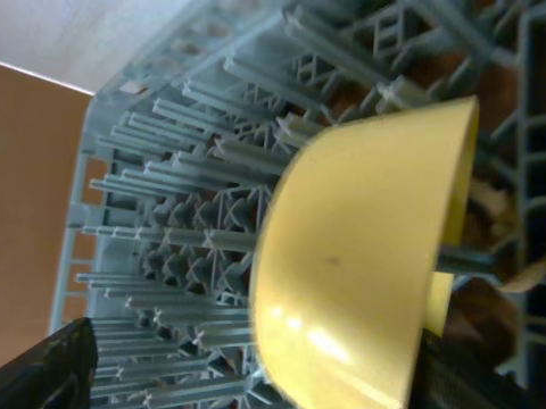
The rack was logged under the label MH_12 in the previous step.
[request] What distance separates the surface at (195,56) from the camera, in centimeters?
[reply] 33.2 centimeters or so.
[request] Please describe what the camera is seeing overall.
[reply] A smooth, curved piece of dishware sits in a plastic rack with rows of prongs, like a dishwasher rack. Dark gripper parts show at the lower edges, and there is a plain brown surface at the left. The view is tilted.
[request] Which is the more distant of the surface at (127,25) and the surface at (393,151)?
[reply] Farther: the surface at (127,25)
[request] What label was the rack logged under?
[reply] MH_12
[request] How much farther into the scene does the surface at (304,101) lie than the small yellow bowl at (357,250), in centimeters?
[reply] Close to 19.8 centimeters.
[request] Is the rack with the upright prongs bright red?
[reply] No, it's grey.
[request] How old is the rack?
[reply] The photo can't tell me that.
